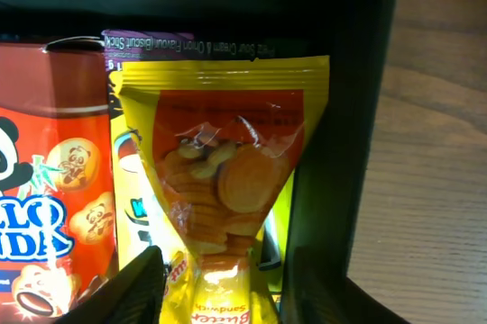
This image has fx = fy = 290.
**Question:** From the wrist camera, does the Hello Panda box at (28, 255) show up left or right of the gripper? Tell me briefly.
**Answer:** Left.

